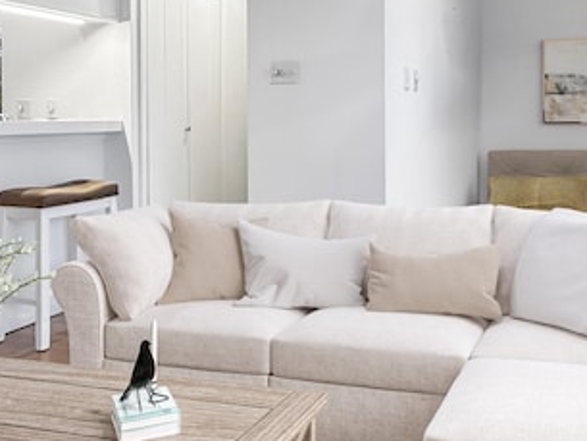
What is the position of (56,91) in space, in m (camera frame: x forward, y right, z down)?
(4.46, -1.43, -0.81)

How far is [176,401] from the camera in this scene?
1.70 m

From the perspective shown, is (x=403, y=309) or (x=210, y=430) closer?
(x=210, y=430)

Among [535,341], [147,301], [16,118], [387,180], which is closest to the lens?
[535,341]

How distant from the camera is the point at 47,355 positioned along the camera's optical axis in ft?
11.4

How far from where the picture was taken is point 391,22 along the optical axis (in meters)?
3.51

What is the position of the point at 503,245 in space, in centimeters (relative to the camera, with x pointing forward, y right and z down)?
(245, 77, 9)

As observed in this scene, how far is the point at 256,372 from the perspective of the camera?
92.1 inches

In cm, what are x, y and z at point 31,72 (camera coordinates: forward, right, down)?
(452, -159, -93)

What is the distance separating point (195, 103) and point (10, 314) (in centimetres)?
181

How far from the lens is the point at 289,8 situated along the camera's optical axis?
3.66 m

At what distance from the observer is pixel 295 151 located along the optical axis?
3.73 meters

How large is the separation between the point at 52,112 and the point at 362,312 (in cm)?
285

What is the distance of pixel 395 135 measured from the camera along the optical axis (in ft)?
11.9

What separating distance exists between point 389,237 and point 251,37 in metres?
1.70

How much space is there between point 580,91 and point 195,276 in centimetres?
415

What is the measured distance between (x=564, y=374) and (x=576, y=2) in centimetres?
464

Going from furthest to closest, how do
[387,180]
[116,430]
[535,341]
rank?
[387,180] > [535,341] > [116,430]

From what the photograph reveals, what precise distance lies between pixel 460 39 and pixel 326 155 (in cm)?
205

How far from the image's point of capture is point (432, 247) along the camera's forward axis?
2508 millimetres

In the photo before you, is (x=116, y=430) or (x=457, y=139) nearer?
(x=116, y=430)

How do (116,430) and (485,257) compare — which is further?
(485,257)

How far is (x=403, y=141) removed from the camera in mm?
3762
